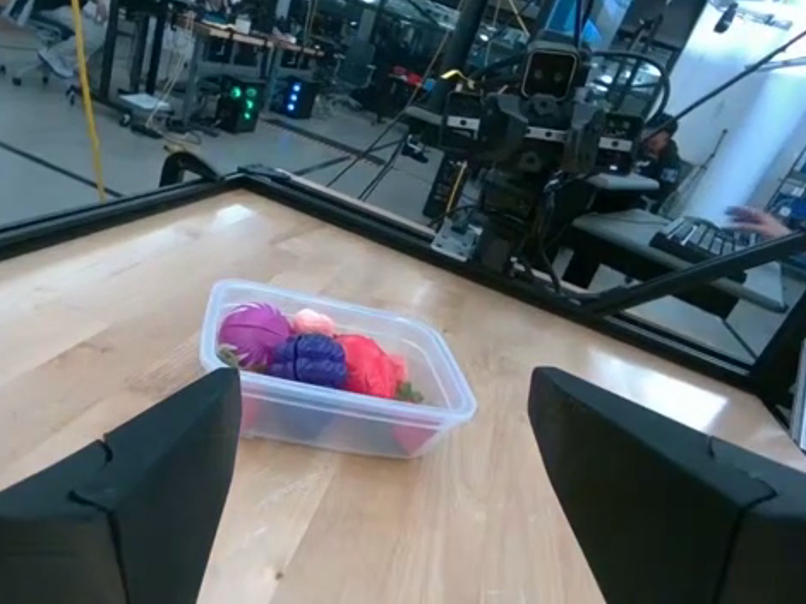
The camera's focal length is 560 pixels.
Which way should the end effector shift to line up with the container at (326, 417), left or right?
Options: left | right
left

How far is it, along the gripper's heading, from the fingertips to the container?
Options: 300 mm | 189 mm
189 mm

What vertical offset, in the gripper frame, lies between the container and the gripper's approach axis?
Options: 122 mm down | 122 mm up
122 mm down

